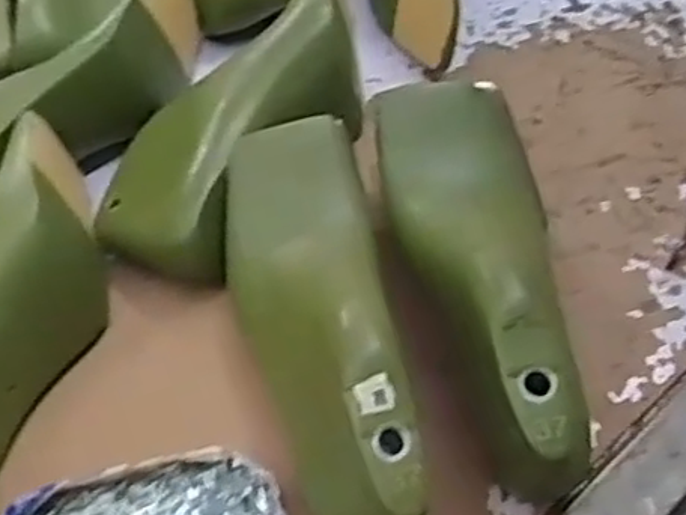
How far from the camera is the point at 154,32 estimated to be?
56.9 centimetres

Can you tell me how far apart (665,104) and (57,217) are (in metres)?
0.380

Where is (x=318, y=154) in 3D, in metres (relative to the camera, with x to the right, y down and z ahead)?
(-0.013, -0.054, 0.495)

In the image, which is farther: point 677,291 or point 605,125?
point 605,125

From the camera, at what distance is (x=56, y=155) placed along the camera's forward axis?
0.518 metres

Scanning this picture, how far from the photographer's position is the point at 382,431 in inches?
14.90

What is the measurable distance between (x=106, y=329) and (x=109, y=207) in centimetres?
6.8

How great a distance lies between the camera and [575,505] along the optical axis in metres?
0.443

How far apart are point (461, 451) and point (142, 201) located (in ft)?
0.723

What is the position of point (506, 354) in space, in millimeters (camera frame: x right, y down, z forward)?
(69, 41, 393)

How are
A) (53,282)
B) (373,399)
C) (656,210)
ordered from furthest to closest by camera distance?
1. (656,210)
2. (53,282)
3. (373,399)

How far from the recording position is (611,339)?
1.633 feet

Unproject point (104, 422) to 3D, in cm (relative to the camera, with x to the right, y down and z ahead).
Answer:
(-12.4, 8.6, 49.1)

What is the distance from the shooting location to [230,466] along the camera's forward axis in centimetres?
44.5

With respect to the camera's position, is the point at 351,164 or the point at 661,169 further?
the point at 661,169

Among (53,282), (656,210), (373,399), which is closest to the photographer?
(373,399)

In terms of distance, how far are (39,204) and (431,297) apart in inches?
7.93

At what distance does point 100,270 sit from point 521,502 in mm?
259

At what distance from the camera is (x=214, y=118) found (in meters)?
0.535

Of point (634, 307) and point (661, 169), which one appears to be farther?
point (661, 169)

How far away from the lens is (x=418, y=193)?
506 millimetres

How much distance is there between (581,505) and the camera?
441 millimetres

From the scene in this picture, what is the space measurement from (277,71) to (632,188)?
0.728ft
